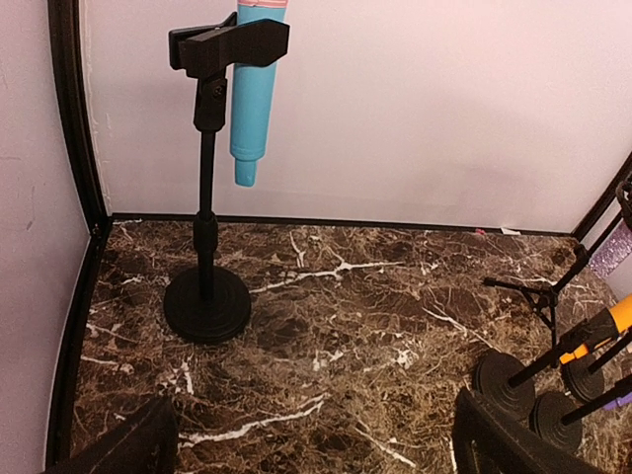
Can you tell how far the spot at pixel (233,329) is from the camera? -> 375 millimeters.
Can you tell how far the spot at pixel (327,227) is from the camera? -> 553 millimeters.
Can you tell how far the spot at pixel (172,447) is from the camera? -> 86 millimeters.
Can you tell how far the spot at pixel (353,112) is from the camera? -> 450 millimeters.
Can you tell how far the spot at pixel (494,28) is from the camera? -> 368 millimeters.
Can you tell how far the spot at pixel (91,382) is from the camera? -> 296 millimeters.
